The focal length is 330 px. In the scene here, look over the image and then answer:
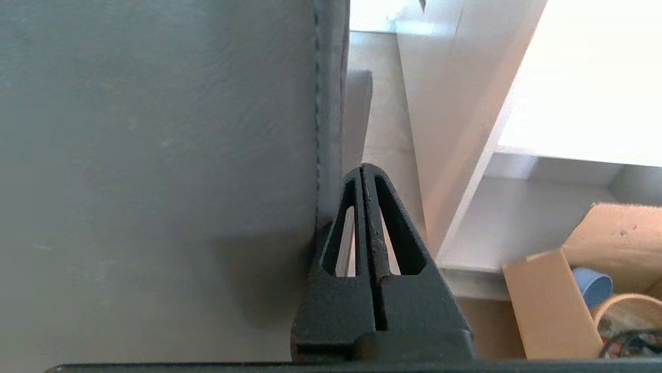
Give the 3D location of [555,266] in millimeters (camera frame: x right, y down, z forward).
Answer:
(444, 153, 667)

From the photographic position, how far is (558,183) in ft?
3.107

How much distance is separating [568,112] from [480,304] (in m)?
0.472

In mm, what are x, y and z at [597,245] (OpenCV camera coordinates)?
(521, 111, 656)

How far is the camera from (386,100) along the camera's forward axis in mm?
1449

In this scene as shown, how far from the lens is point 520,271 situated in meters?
0.711

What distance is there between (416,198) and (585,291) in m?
0.486

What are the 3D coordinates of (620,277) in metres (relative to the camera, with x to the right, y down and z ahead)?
(0.597, 0.183, 0.692)

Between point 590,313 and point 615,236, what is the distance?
156 millimetres

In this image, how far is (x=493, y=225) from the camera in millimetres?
846

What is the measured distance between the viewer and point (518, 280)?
70.4cm

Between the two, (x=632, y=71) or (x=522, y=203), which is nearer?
(x=632, y=71)

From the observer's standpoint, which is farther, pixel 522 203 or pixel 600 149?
pixel 522 203

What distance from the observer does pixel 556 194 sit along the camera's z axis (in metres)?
0.921

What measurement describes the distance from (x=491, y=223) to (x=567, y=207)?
23.1cm

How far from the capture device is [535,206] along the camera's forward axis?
0.890m

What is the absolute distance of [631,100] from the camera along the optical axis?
0.604 m

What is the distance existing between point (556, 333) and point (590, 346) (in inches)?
2.09

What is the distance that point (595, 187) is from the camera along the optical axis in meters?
0.947

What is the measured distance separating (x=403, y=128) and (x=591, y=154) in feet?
2.698
